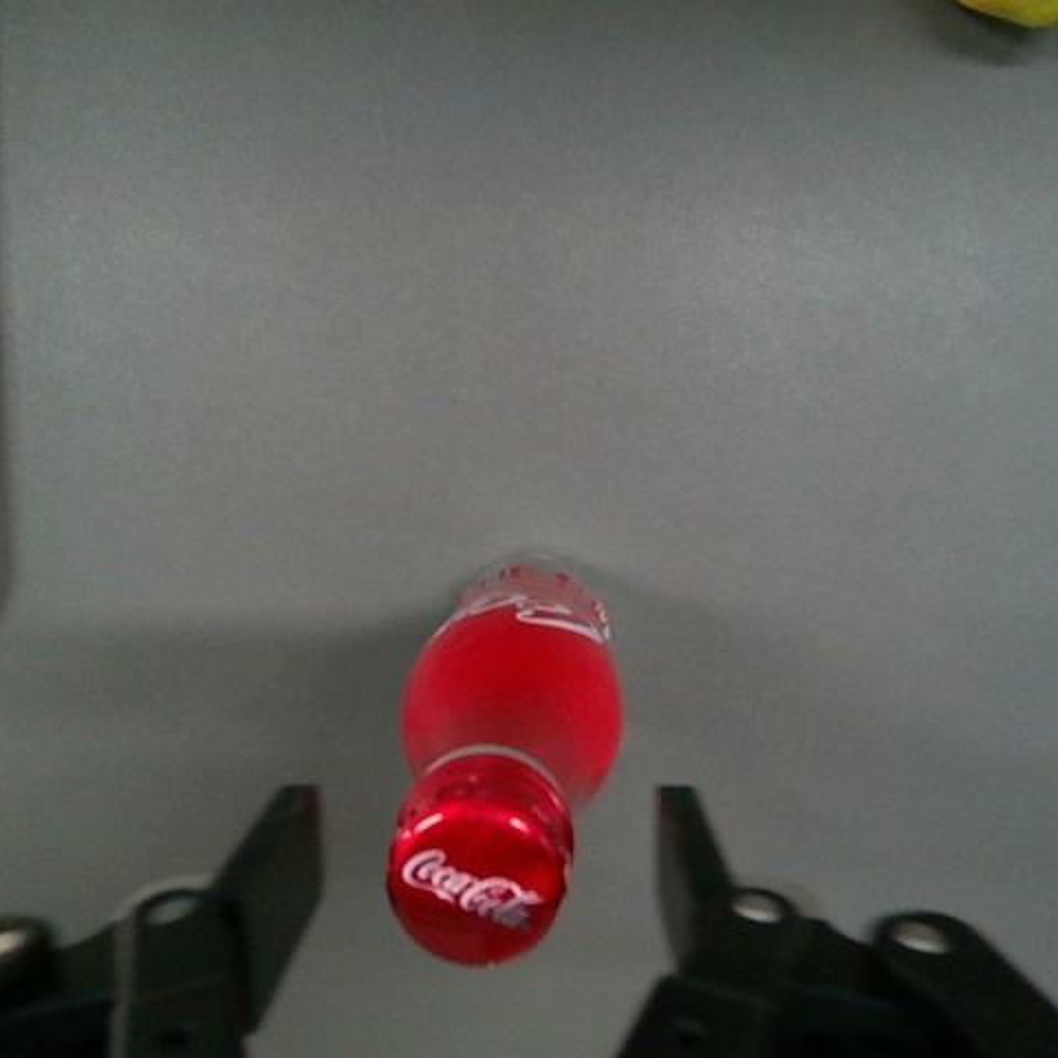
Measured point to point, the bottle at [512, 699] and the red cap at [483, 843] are 4.3 centimetres apart.
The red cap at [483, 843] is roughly 2.4 centimetres across.
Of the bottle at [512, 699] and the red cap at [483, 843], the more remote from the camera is the bottle.
